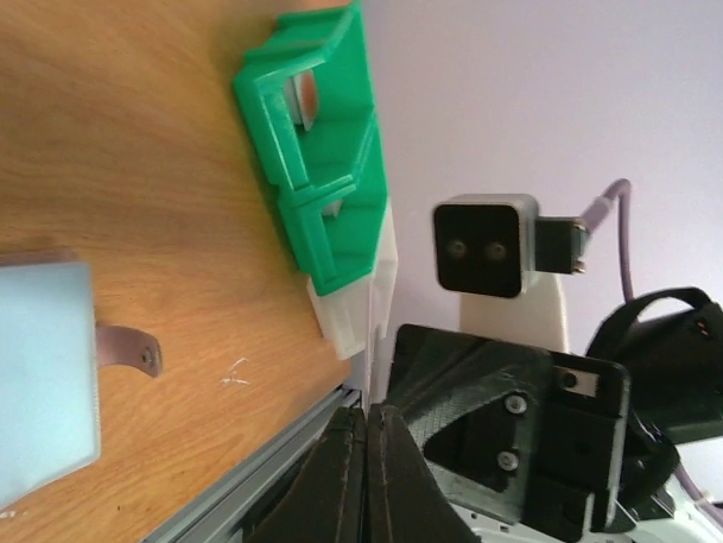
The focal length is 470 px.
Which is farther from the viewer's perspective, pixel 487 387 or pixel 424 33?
pixel 424 33

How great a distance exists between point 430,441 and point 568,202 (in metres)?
0.622

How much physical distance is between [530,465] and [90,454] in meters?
0.192

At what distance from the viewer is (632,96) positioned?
0.687m

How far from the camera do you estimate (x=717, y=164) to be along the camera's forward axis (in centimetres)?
65.6

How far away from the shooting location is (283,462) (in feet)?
1.567

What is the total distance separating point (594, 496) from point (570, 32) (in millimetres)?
743

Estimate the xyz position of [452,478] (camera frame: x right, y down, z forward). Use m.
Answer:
(0.034, 0.076, 0.170)

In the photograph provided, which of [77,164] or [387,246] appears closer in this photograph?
[77,164]

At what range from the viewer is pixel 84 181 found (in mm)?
230

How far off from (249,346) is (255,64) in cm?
23.4

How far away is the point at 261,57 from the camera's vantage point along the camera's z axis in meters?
0.370

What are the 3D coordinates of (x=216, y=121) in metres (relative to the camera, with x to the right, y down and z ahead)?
(-0.109, -0.112, 0.347)

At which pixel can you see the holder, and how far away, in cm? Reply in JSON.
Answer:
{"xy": [35, 378], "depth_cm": 18.9}

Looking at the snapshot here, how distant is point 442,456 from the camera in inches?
7.21

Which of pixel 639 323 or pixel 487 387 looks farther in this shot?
pixel 639 323

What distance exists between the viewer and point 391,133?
770mm

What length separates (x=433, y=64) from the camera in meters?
0.757
